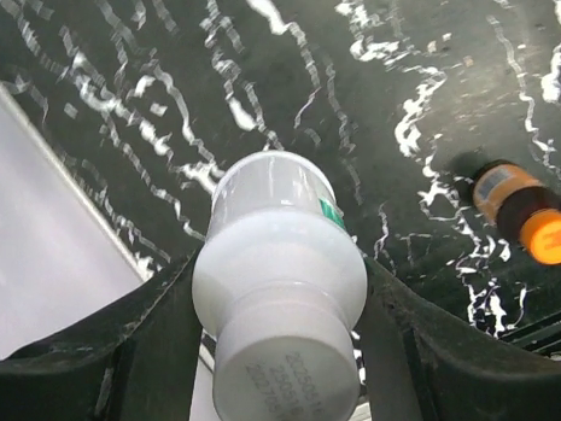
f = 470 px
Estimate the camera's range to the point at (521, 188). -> The point at (521, 188) sits about 304 mm away.
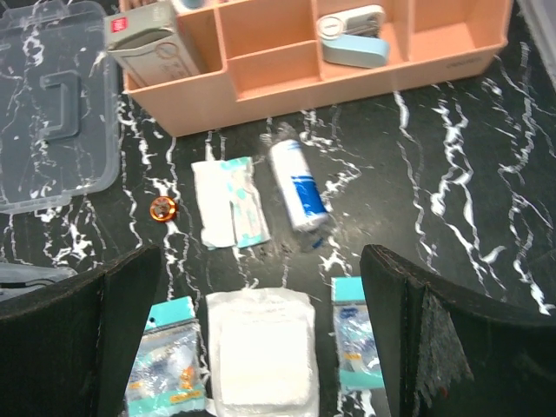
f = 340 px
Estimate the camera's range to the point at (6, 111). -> The point at (6, 111) sits about 387 mm away.
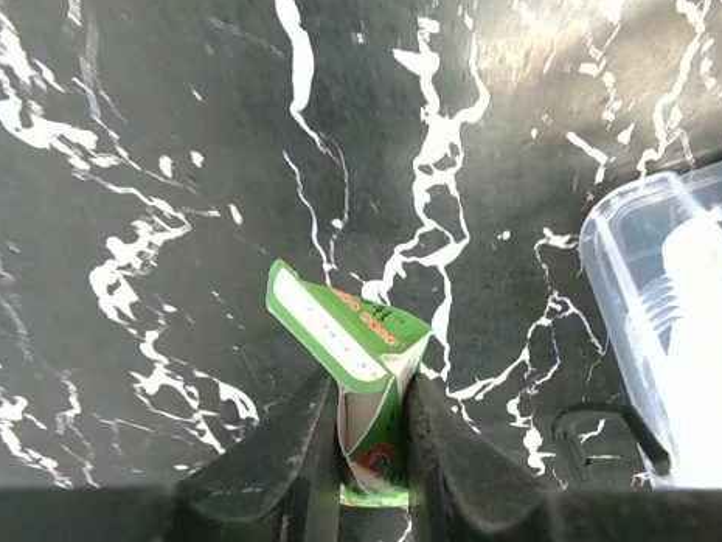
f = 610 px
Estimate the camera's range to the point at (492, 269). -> The point at (492, 269) sits about 230 mm away.
